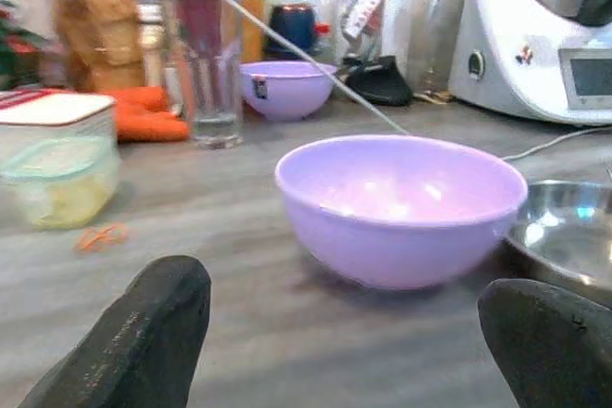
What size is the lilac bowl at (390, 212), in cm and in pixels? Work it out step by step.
Real size ≈ 11.7 cm
Edge pixels: (286, 212), (517, 212)
Apparent size = 517 − 286 = 231 px
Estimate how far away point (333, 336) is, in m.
0.225
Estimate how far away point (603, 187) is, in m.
0.322
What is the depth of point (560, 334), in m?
0.077
